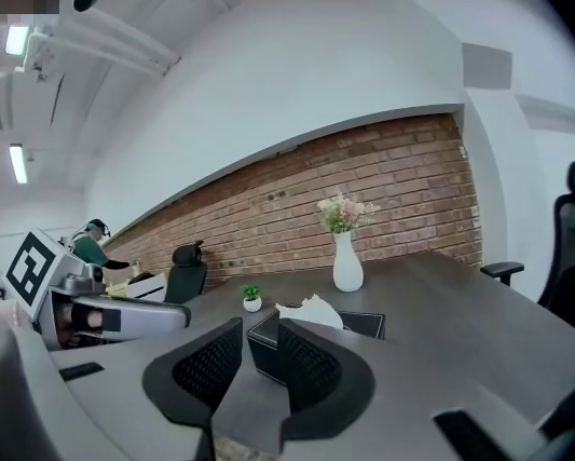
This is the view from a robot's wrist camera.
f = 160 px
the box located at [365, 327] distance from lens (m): 0.219
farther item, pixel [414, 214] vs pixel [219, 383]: pixel [414, 214]
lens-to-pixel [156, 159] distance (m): 1.027
